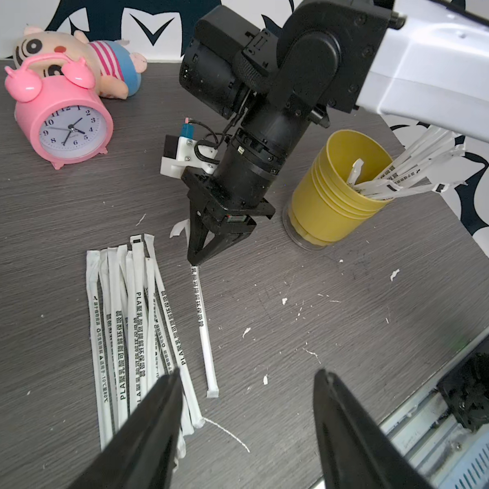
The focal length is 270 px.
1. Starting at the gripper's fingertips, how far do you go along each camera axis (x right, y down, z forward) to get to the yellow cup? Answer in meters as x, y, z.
(0.115, -0.083, 0.282)
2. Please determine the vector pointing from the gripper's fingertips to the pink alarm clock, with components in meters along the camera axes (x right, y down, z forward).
(-0.230, -0.189, 0.252)
